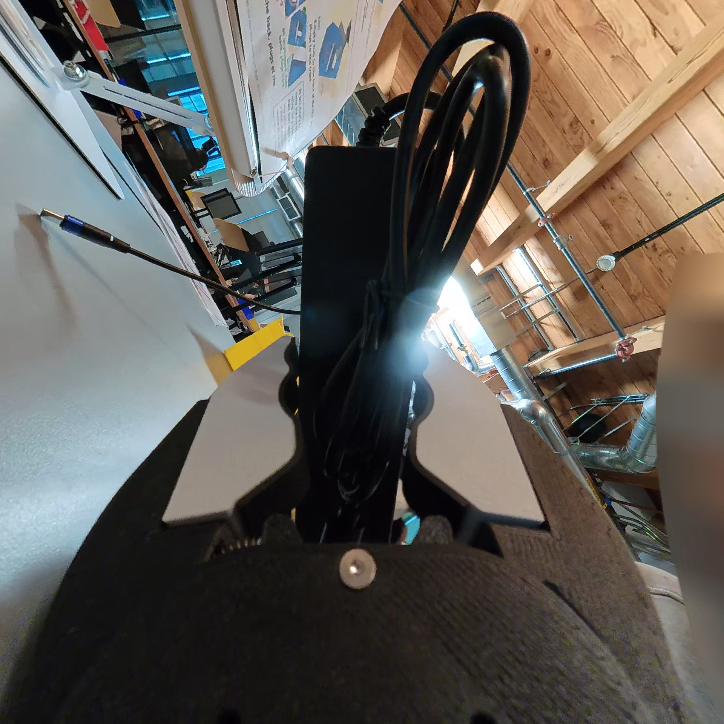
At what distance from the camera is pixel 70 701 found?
1.50 inches

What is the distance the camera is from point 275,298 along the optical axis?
3927 mm

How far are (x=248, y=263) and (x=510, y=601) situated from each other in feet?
12.853

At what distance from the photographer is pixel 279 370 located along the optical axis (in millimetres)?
104

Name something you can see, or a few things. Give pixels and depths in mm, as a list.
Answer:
- ceiling (587,98): 2094 mm

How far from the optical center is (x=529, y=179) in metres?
2.702

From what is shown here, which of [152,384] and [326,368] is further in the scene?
[152,384]

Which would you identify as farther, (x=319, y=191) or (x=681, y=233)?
(x=681, y=233)

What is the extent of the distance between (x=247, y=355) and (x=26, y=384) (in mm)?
383

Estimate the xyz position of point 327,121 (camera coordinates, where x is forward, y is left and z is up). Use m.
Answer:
(0.435, 0.049, 0.344)

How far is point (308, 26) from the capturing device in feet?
0.964

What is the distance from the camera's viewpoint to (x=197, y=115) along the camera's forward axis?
1.043 ft

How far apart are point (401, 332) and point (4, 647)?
0.344ft

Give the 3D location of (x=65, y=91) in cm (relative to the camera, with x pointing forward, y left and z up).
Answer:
(30.3, 29.6, 27.0)

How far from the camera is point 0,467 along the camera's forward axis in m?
0.068

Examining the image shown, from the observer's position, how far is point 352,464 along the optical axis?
0.372 ft

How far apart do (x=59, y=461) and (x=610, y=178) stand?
123.00 inches

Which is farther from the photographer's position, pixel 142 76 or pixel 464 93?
pixel 142 76
